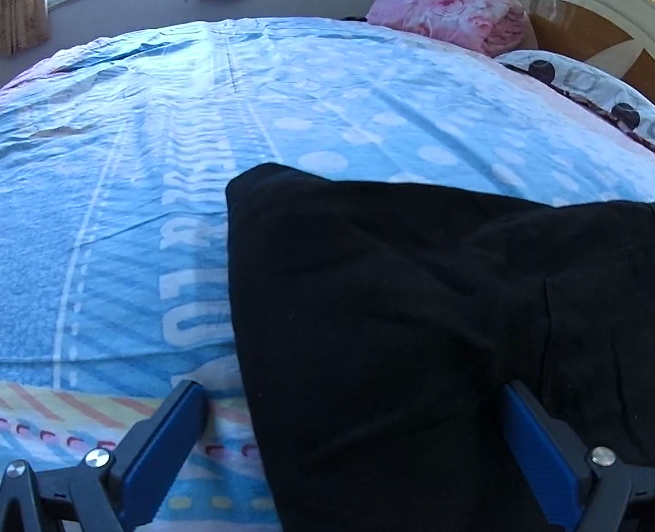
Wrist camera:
How far into the scene is the point at (164, 357), counting from the camera?
A: 10.8 cm
B: 27.1 cm
C: 17.1 cm
D: 6.8 cm
Answer:
A
i need the depth for the point at (417, 53)
A: 117.9 cm
B: 60.6 cm
C: 445.7 cm
D: 229.2 cm
Answer:
B
Quick one: depth of the point at (586, 403)?
A: 5.6 cm
B: 8.5 cm
Answer:
B
How far off is the point at (359, 269) from whoever took this picture?
A: 10.4 cm
B: 6.2 cm
Answer:
A
Depth reading at the point at (353, 22)?
A: 387.7 cm
B: 201.6 cm
C: 104.8 cm
Answer:
C
